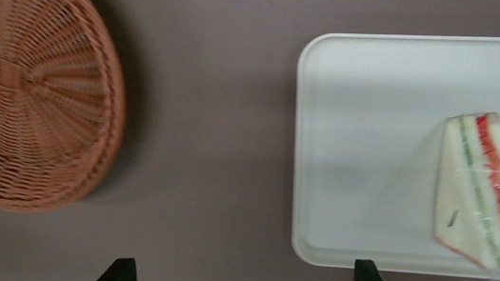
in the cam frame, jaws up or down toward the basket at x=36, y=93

up

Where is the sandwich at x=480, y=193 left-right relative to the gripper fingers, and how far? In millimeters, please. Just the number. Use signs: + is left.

-197

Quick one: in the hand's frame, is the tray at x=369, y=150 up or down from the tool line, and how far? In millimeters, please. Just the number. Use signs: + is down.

-7

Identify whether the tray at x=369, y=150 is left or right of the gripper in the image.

right

